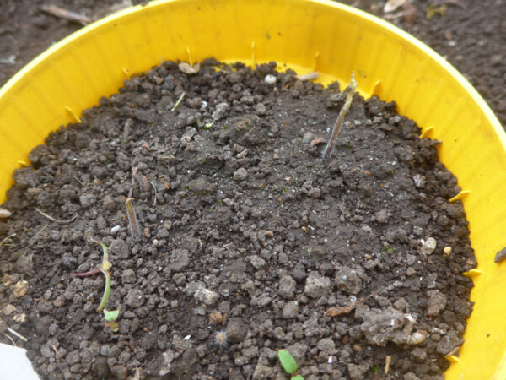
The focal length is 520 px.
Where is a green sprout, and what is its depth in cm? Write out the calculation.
Pixel: (341, 117)
Edges: (325, 160), (354, 73)
Span in pixels = sqrt((354 - 325)**2 + (160 - 73)**2) = 92 px
True span ~ 3.2 cm
Distance = focal length * true span / span in pixels = 520 * 3.2 / 92 = 18.1 cm
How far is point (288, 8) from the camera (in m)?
0.224
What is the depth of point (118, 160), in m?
0.209
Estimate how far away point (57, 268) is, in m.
0.189
